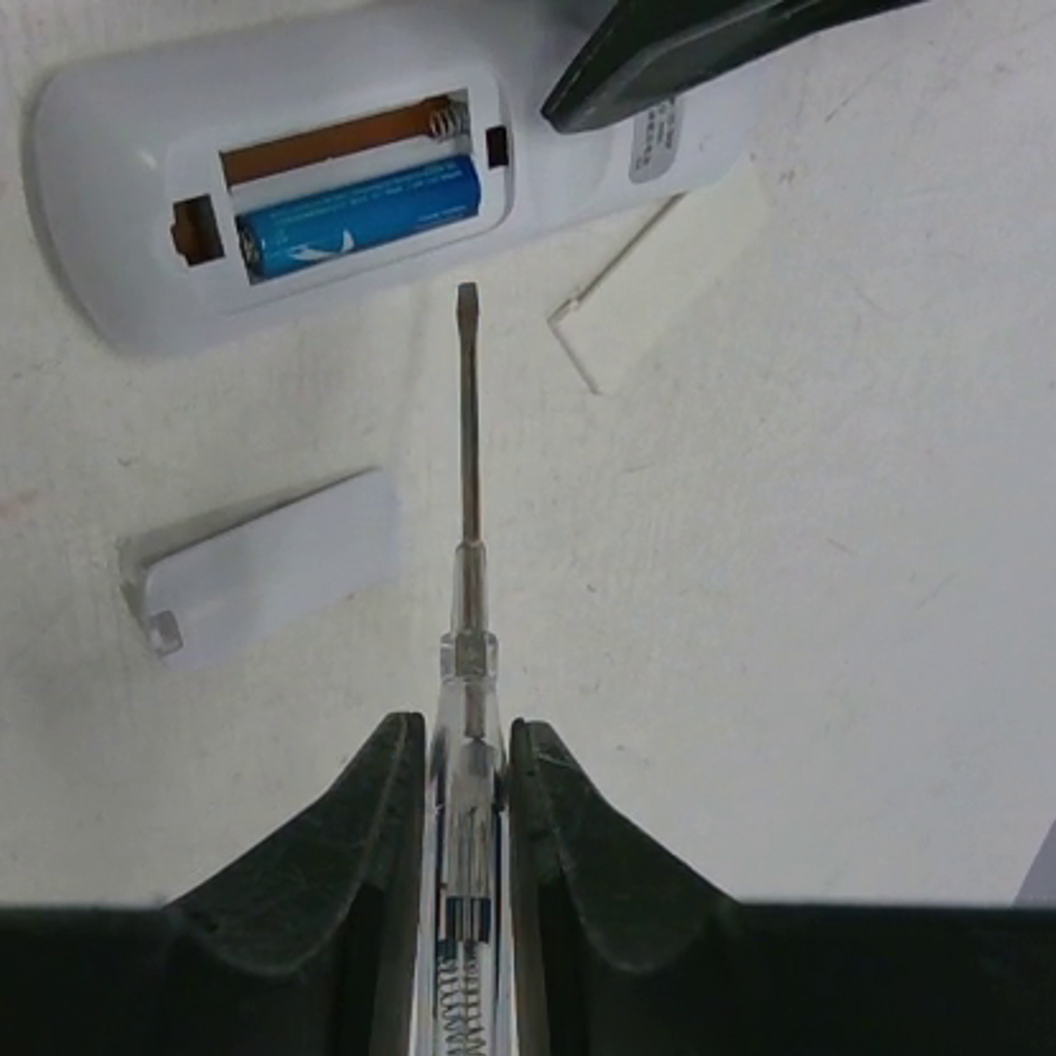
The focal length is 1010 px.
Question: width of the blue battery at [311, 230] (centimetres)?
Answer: 1.0 centimetres wide.

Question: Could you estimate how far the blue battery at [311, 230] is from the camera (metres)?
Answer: Looks like 0.164 metres.

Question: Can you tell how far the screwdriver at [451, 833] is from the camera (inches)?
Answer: Looks like 4.9 inches.

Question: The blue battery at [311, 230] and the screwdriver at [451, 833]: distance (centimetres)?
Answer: My estimate is 10.2 centimetres.

